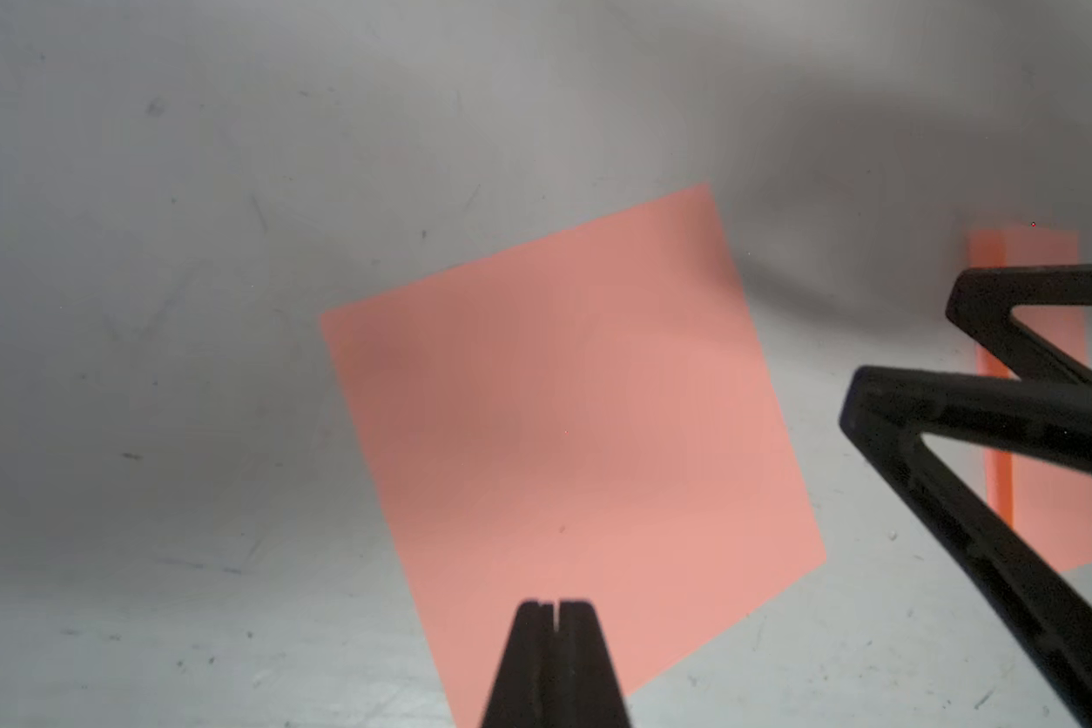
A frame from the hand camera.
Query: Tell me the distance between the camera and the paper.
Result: 0.158 metres
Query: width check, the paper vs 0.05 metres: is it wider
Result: yes
